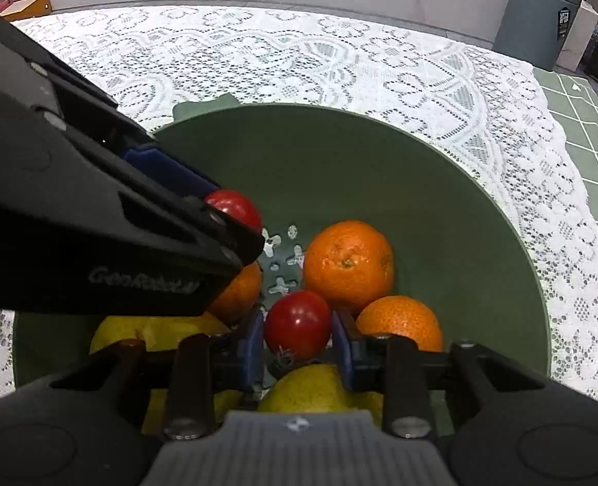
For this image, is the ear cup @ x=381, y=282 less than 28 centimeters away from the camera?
I'd need a view that shows the ear cup, and this one doesn't.
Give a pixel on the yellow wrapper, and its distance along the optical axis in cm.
I can't tell, because I don't see any yellow wrapper.
